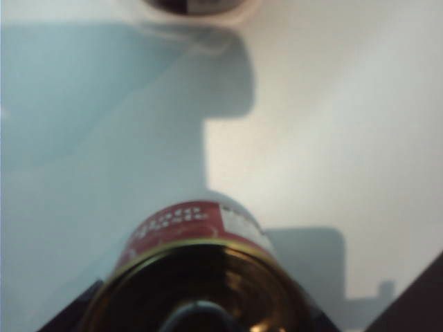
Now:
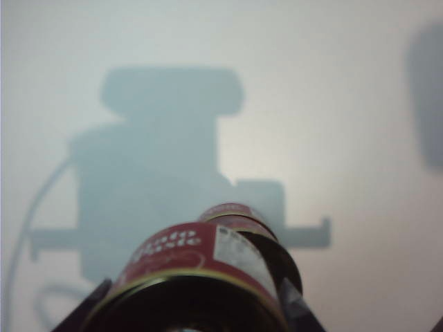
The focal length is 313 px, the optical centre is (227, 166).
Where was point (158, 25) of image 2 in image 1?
out of view
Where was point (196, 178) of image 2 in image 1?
out of view
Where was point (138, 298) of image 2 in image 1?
on the gripper
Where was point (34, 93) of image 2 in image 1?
out of view
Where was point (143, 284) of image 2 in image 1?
on the gripper
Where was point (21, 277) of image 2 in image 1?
out of view
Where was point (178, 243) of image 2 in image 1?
on the gripper
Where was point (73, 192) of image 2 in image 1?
out of view
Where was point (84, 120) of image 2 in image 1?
out of view
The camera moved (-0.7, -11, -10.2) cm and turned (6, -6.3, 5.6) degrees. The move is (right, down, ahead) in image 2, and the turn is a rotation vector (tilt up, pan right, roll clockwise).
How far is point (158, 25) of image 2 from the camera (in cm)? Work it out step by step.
In image 1: out of view, so can't triangulate
Estimated depth ≈ 19.3 cm
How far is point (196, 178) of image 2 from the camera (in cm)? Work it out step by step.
In image 1: out of view, so can't triangulate
Estimated depth ≈ 19.8 cm
